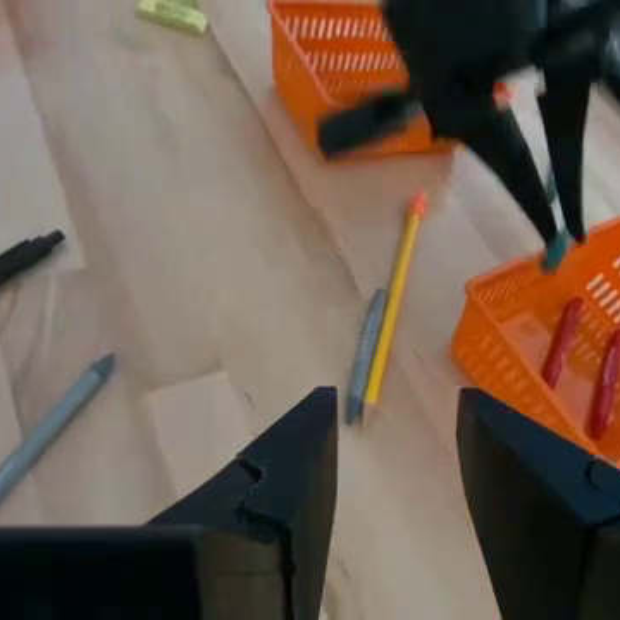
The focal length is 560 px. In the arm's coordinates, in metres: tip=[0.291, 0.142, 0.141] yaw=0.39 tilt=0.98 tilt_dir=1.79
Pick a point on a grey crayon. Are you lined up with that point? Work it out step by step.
Grey crayon: at (85, 388)
Spot straight below the gripper: (280, 563)
Error right in the picture ≈ -0.094 m
Error up in the picture ≈ 0.067 m
Picture right, in the arm's axes = (cos(yaw), sin(yaw)) = (cos(0.39), sin(0.39)) = (0.925, 0.380)
Picture up, in the arm's axes = (-sin(yaw), cos(yaw)) = (-0.380, 0.925)
Move = error right * picture right + error up * picture up = -0.094 * (0.925, 0.380) + 0.067 * (-0.380, 0.925) = (-0.112, 0.026) m
Target = tip + move = (0.291, 0.142) + (-0.112, 0.026) = (0.179, 0.168) m
Distance to move = sqrt((-0.112)^2 + 0.026^2) = 0.115 m
Lined up (within 0.02 m)? 0.115 >= 0.02, so no
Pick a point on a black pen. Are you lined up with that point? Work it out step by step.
Black pen: at (31, 250)
Spot straight below the gripper: (280, 563)
Error right in the picture ≈ -0.137 m
Error up in the picture ≈ 0.136 m
Picture right, in the arm's axes = (cos(yaw), sin(yaw)) = (cos(0.39), sin(0.39)) = (0.925, 0.380)
Picture up, in the arm's axes = (-sin(yaw), cos(yaw)) = (-0.380, 0.925)
Move = error right * picture right + error up * picture up = -0.137 * (0.925, 0.380) + 0.136 * (-0.380, 0.925) = (-0.178, 0.074) m
Target = tip + move = (0.291, 0.142) + (-0.178, 0.074) = (0.113, 0.216) m
Distance to move = sqrt((-0.178)^2 + 0.074^2) = 0.193 m
Lined up (within 0.02 m)? 0.193 >= 0.02, so no
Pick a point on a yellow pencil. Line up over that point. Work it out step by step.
Yellow pencil: at (417, 212)
Spot straight below the gripper: (280, 563)
Error right in the picture ≈ 0.075 m
Error up in the picture ≈ 0.222 m
Picture right, in the arm's axes = (cos(yaw), sin(yaw)) = (cos(0.39), sin(0.39)) = (0.925, 0.380)
Picture up, in the arm's axes = (-sin(yaw), cos(yaw)) = (-0.380, 0.925)
Move = error right * picture right + error up * picture up = 0.075 * (0.925, 0.380) + 0.222 * (-0.380, 0.925) = (-0.015, 0.234) m
Target = tip + move = (0.291, 0.142) + (-0.015, 0.234) = (0.276, 0.376) m
Distance to move = sqrt((-0.015)^2 + 0.234^2) = 0.234 m
Lined up already (within 0.02 m)? 0.234 >= 0.02, so no
